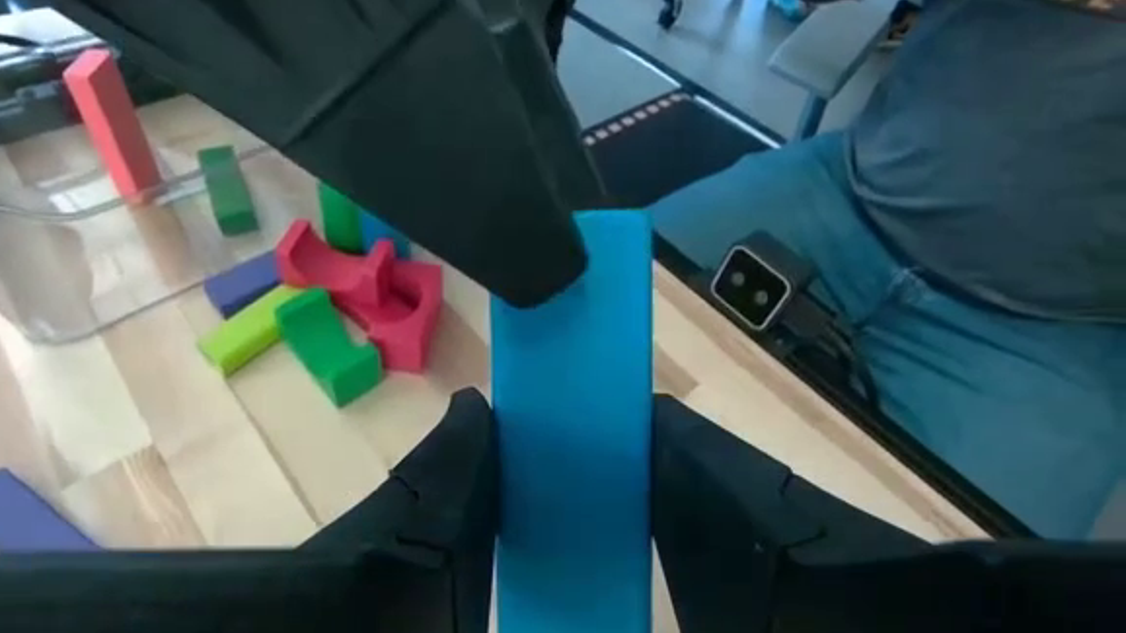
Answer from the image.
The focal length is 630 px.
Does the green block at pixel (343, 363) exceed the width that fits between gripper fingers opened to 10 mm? yes
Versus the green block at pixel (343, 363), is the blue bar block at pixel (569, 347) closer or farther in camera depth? closer
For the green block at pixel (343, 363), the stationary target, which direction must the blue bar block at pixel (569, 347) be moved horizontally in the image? left
